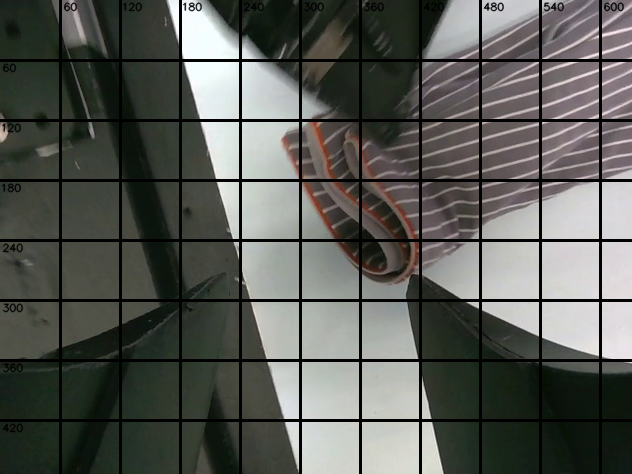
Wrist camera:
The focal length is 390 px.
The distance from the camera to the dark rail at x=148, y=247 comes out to 0.194 metres.
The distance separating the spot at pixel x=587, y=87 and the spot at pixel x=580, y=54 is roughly 0.016 metres.
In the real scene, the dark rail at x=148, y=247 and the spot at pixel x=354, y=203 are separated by 0.105 metres, point to point.
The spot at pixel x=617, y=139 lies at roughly 0.190 metres from the camera.
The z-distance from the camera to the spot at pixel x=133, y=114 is 0.201 metres.
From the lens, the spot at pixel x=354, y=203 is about 0.181 metres away.
